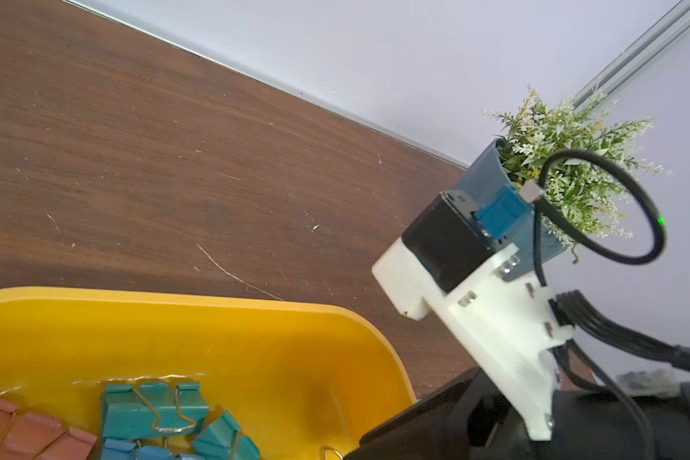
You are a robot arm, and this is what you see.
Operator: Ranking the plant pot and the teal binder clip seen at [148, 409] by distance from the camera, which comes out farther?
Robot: The teal binder clip.
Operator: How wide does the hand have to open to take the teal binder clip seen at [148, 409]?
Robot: 29 millimetres.
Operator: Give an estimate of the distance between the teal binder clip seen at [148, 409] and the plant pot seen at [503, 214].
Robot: 193 millimetres.
